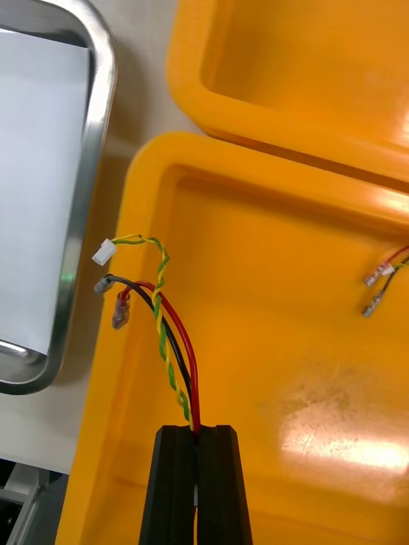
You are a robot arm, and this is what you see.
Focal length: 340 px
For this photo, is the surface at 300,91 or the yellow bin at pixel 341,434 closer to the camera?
the surface at 300,91
